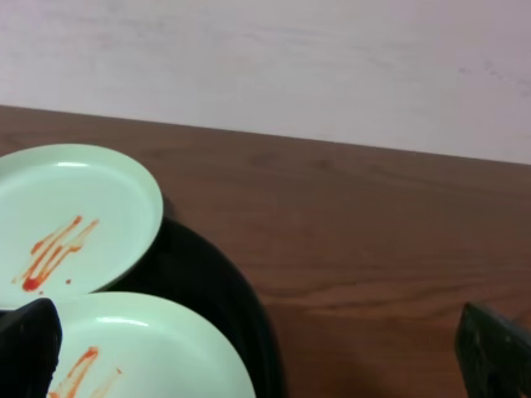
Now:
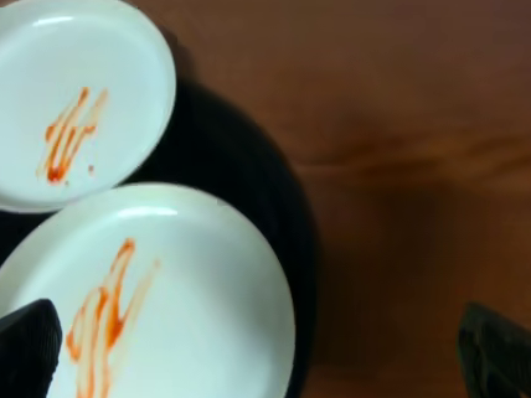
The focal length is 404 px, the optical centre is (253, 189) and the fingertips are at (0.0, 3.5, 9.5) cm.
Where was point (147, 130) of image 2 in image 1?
[128, 254]
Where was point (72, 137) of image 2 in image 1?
[57, 253]
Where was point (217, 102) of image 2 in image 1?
[194, 239]
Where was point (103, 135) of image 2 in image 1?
[86, 255]
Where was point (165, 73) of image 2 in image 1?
[153, 211]
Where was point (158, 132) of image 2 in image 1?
[139, 253]
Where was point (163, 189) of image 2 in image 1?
[139, 298]
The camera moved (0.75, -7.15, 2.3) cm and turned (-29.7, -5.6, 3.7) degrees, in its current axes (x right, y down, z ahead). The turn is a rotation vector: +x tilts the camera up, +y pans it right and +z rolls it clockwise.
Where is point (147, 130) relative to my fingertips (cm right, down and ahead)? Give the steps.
Same point in image 1: (128, 254)
Lens distortion: small
With the camera's turn undone = (128, 254) rotated by (29.7, 5.6, -3.7) degrees = (163, 46)
Shift in y = 46 - 130 = -84 px
Pixels from centre = 46 - 189 = -143 px
Depth = (focal length · move down - pixels from centre · move ahead) / shift = (404 · (-7.15) - (-143) · 2.3) / (-84) = (-2888.6 - (-328.9)) / (-84) = -2559.7 / (-84) = 30.5 cm
Right of the camera = (x - centre x) · depth / focal length = (147 - 253) · 30.5 / 404 = -8.0 cm
Down from the camera = (y - centre y) · depth / focal length = (130 - 189) · 30.5 / 404 = -4.5 cm
From the fingertips = (right, down, depth) - fingertips = (-8.0, -4.5, 30.5) - (0.0, 3.5, 9.5) = (-8.0, -8.0, 21.0) cm
Between the fingers? no
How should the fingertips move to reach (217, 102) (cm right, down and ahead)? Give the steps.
Same point in image 1: (194, 239)
Lens distortion: small
With the camera's turn undone = (194, 239) rotated by (29.7, 5.6, -3.7) degrees = (228, 24)
Shift in y = 24 - 102 = -78 px
Pixels from centre = 24 - 189 = -165 px
Depth = (focal length · move down - pixels from centre · move ahead) / shift = (404 · (-7.15) - (-165) · 2.3) / (-78) = (-2888.6 - (-379.5)) / (-78) = -2509.1 / (-78) = 32.2 cm
Right of the camera = (x - centre x) · depth / focal length = (217 - 253) · 32.2 / 404 = -2.9 cm
Down from the camera = (y - centre y) · depth / focal length = (102 - 189) · 32.2 / 404 = -6.9 cm
From the fingertips = (right, down, depth) - fingertips = (-2.9, -6.9, 32.2) - (0.0, 3.5, 9.5) = (-2.9, -10.4, 22.7) cm
Between the fingers? no
